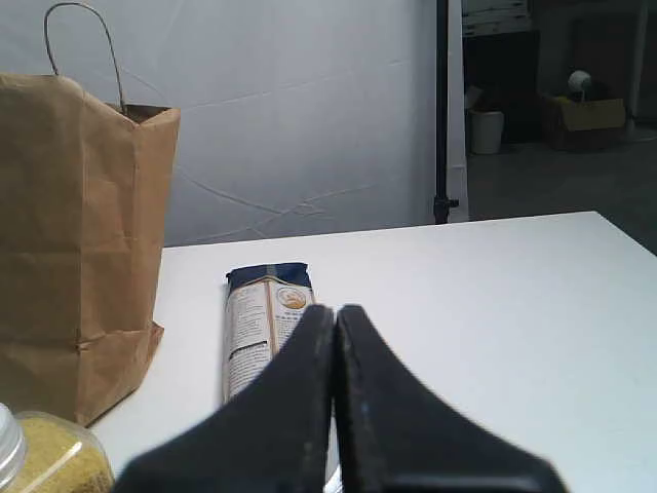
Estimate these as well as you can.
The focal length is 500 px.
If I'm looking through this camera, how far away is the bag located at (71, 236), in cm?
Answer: That's 37.9 centimeters.
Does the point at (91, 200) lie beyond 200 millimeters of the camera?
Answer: yes
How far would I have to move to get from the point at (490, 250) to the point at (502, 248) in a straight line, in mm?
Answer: Estimated: 18 millimeters.
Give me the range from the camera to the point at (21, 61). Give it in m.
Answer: Looks like 0.882 meters.
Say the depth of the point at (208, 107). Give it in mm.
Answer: It's about 951 millimeters away.
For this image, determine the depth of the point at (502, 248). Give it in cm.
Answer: Somewhere near 68.0 centimeters.
